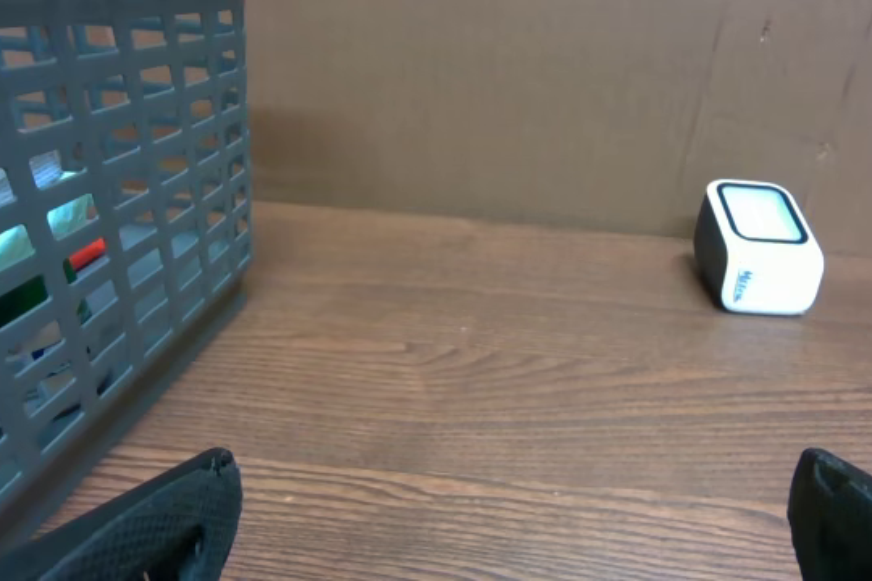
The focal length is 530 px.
**In this camera frame, is the basket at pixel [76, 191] above or below where the gripper is pointing, i.e. should it move up or down?**
Up

